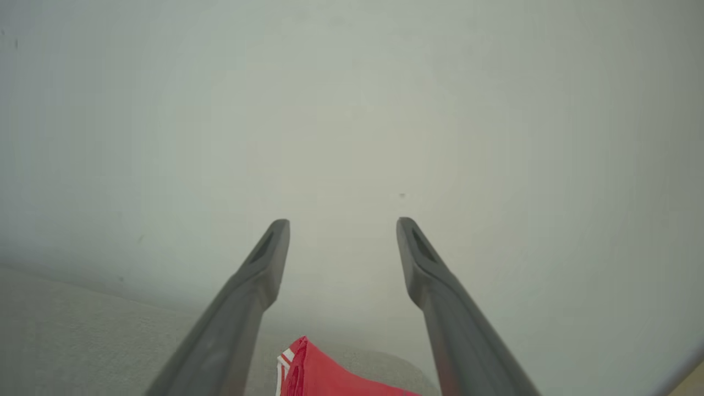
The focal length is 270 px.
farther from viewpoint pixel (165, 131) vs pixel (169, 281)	pixel (169, 281)
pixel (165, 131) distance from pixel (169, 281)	25.0 cm
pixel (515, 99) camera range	38.1 cm
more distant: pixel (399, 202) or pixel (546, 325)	pixel (546, 325)
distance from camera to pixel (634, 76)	37.1 cm
